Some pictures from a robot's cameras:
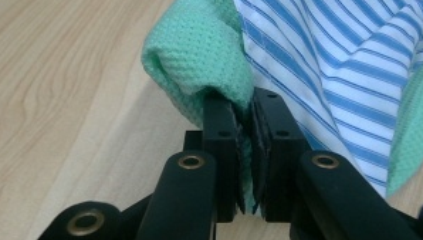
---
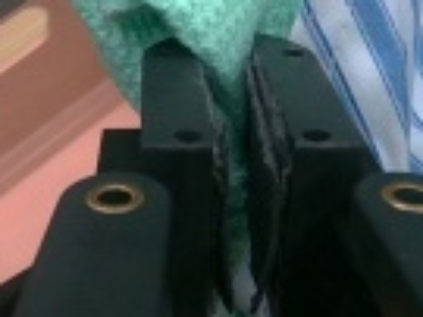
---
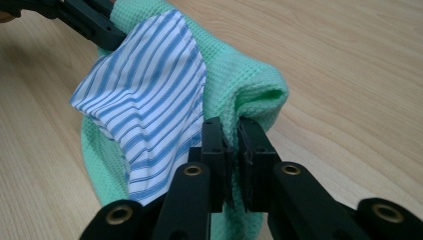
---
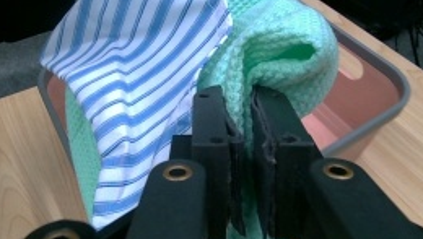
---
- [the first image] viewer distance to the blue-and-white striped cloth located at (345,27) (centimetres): 12.8
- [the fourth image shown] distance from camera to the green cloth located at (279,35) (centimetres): 9.6
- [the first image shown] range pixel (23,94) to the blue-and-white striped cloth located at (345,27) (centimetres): 16.9
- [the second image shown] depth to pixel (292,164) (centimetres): 7.8
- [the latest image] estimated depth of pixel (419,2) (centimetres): 153.9
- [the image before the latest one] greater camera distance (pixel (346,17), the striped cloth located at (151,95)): pixel (346,17)
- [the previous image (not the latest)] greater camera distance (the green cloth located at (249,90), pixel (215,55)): pixel (215,55)
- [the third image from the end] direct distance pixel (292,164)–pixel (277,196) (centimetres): 0.5
